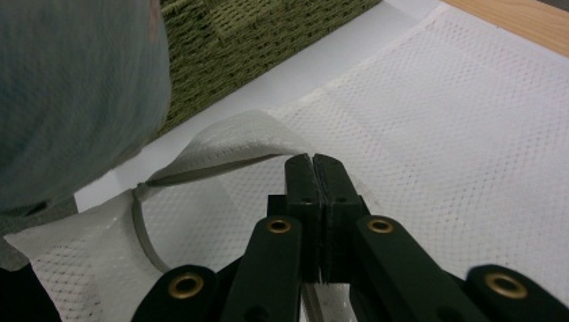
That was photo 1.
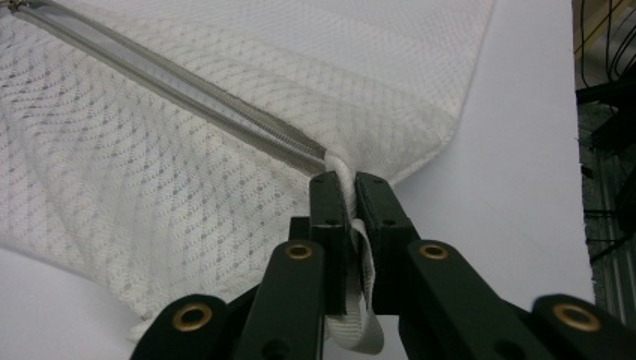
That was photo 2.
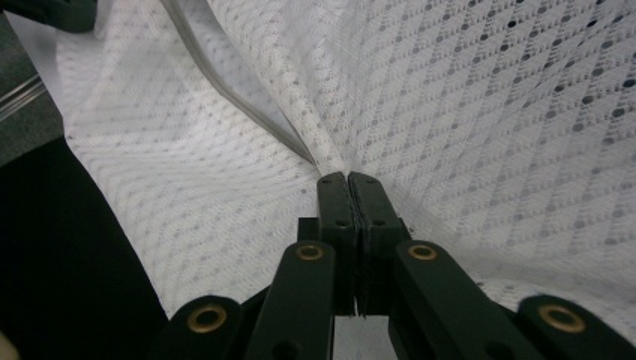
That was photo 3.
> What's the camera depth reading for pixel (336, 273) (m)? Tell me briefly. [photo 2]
The camera sees pixel (336, 273) at a depth of 0.077m.
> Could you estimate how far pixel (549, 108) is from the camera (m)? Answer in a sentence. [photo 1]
The distance between the camera and pixel (549, 108) comes out to 0.269m.
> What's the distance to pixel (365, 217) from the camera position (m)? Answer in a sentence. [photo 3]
The distance between the camera and pixel (365, 217) comes out to 0.083m.
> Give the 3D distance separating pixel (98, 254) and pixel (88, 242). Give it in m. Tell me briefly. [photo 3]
Taking depth into account, pixel (98, 254) and pixel (88, 242) are 0.013m apart.
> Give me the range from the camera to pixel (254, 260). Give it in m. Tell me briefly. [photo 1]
Measured from the camera, pixel (254, 260) is 0.060m away.
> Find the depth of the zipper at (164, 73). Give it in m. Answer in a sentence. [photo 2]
By my estimate, the zipper at (164, 73) is 0.200m from the camera.
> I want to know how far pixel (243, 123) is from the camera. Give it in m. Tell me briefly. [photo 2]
Along the camera's viewing axis, pixel (243, 123) is 0.183m out.
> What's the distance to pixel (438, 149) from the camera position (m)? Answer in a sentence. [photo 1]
Seen from the camera, pixel (438, 149) lies at a depth of 0.269m.
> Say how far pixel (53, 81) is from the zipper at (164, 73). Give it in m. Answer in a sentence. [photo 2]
The 3D distance between pixel (53, 81) and the zipper at (164, 73) comes to 0.062m.
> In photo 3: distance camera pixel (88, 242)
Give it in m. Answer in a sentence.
Relative to the camera, pixel (88, 242) sits at a depth of 0.264m.
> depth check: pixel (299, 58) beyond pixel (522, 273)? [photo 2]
yes
